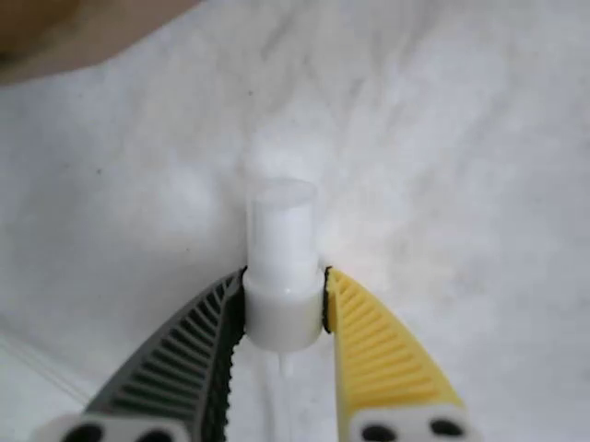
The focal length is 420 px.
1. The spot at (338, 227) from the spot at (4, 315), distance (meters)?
~0.11 meters
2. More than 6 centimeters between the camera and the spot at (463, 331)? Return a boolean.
true
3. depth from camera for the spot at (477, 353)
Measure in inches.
~5 inches
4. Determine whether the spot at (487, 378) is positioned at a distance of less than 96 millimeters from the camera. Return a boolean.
false
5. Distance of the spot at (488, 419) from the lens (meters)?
~0.15 meters
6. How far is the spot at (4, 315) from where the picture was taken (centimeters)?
~13 centimeters
